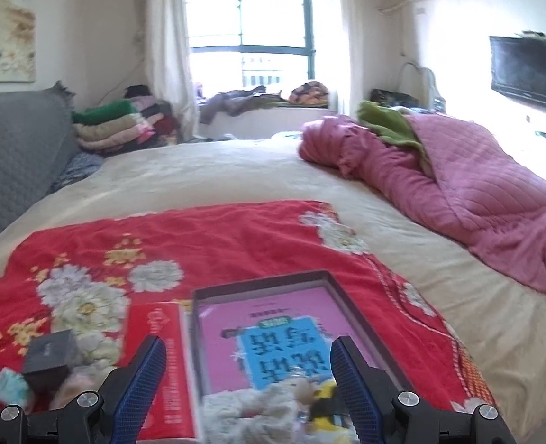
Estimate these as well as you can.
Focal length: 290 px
Can you tell if the yellow packet at (323,427) is closer to the camera than the grey tray at (357,313)? Return a boolean.
true
From where this photo was taken, how far away is pixel (346,297)?
42.0 cm
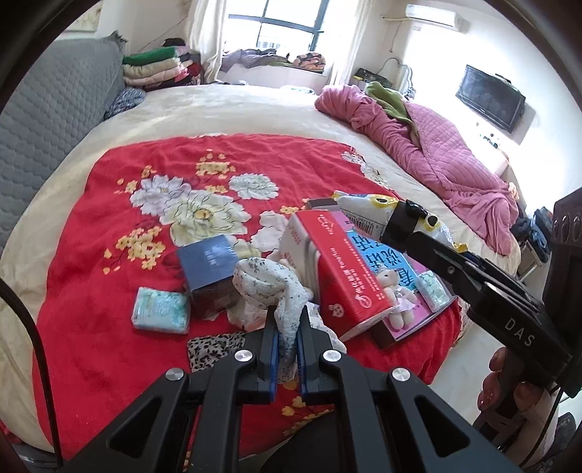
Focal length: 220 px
Can you tell if the crumpled pink quilted blanket at (436,153) is closer to the camera than the red floral cloth at (152,170)? Return a boolean.
false
From where this photo was taken, how far away is the dark blue cube-shaped box at (209,262)?
26.4 cm
